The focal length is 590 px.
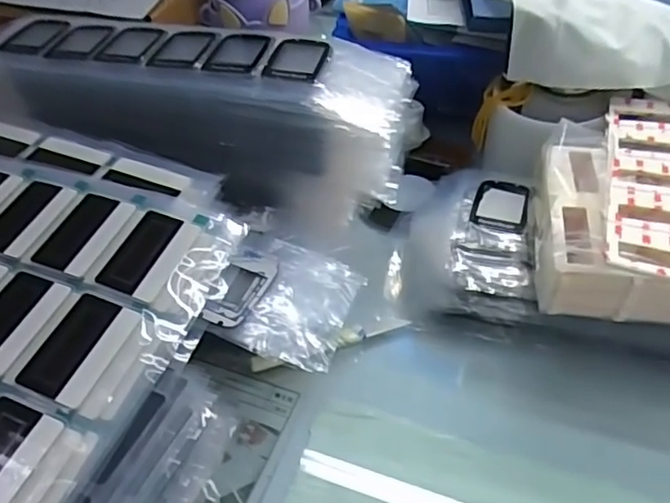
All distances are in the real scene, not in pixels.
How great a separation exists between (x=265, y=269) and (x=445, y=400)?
0.138 metres

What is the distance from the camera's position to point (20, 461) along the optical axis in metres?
0.232

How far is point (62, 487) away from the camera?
23.3 cm

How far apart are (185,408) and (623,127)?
1.084ft

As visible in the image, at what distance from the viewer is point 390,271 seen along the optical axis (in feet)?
1.343

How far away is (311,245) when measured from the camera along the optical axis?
1.328ft

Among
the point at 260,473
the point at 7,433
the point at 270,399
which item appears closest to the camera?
the point at 7,433

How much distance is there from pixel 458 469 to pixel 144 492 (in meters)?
0.174

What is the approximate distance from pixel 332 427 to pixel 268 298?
87mm

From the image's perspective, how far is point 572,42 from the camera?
416 millimetres

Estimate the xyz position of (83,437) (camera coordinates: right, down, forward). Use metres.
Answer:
(-0.108, 0.080, 0.247)

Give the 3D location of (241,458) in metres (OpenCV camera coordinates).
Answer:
(-0.054, 0.120, 0.339)

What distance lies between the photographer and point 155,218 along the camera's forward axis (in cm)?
32.6

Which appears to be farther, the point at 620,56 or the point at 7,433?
the point at 620,56

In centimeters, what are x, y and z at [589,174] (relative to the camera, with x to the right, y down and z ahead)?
(15.3, -4.6, 37.3)

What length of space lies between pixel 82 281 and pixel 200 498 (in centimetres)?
13.3

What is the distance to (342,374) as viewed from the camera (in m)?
0.380

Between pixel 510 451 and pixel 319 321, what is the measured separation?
0.132 meters

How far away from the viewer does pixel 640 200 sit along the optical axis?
35.1 cm

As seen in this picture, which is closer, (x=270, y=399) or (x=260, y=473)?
(x=260, y=473)

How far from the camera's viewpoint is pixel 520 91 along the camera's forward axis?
18.03 inches

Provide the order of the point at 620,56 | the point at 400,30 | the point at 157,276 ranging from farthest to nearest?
the point at 400,30 → the point at 620,56 → the point at 157,276
